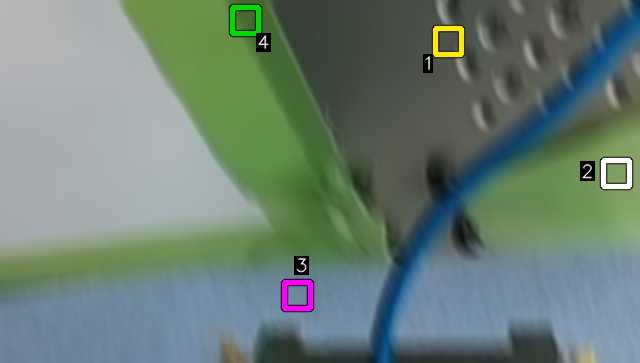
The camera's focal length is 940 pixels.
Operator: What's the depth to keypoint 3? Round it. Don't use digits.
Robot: forty centimetres
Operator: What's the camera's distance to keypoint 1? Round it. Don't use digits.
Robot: twenty-seven centimetres
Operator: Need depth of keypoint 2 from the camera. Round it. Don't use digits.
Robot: twenty-eight centimetres
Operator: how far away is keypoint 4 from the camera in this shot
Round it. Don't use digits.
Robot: twenty-eight centimetres
